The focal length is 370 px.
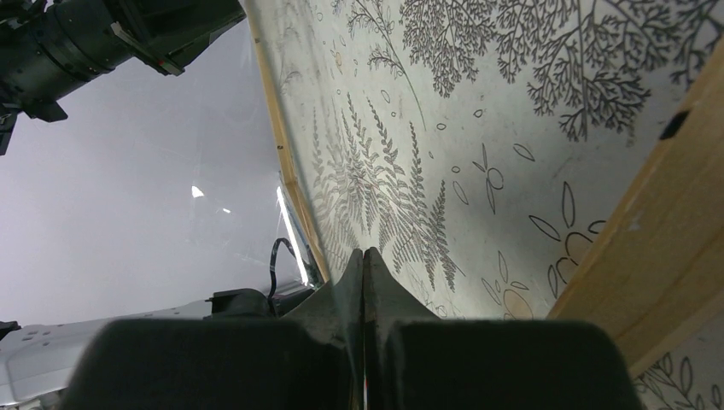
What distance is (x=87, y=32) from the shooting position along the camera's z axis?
0.295 meters

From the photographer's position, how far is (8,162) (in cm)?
51.6

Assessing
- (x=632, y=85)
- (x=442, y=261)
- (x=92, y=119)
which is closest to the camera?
(x=632, y=85)

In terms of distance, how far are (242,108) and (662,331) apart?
0.628 metres

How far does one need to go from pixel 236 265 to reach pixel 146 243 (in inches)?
6.64

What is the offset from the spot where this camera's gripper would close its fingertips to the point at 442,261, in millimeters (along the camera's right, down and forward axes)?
(33, 4, 7)

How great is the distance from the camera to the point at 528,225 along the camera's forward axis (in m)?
0.100

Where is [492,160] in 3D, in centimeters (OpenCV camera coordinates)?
(3.7, -1.4, 10.6)

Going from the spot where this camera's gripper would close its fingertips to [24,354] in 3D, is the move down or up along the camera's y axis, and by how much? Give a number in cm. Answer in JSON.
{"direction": "down", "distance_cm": 12.1}

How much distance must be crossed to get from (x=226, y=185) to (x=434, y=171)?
591 millimetres

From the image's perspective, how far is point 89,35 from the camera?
0.971 ft

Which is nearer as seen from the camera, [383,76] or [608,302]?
[608,302]

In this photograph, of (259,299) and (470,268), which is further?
(259,299)

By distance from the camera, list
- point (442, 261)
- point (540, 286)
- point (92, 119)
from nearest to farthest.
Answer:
point (540, 286) → point (442, 261) → point (92, 119)

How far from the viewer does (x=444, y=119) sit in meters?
0.124

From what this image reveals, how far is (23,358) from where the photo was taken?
0.348 m

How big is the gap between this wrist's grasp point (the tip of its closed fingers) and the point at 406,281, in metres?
0.064

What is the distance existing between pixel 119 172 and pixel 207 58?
227 mm

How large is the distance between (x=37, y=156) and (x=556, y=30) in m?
0.683

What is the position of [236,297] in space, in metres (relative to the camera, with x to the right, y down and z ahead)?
(-0.157, 0.107, 0.446)

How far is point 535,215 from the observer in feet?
0.317

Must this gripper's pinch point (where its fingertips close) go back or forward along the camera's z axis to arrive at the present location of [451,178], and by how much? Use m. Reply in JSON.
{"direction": "back", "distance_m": 0.019}

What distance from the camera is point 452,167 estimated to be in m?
0.127

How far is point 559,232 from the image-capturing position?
0.090 meters

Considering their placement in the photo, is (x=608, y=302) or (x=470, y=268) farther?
(x=470, y=268)

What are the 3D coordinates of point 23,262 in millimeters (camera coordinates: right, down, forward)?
(-548, 86, 585)
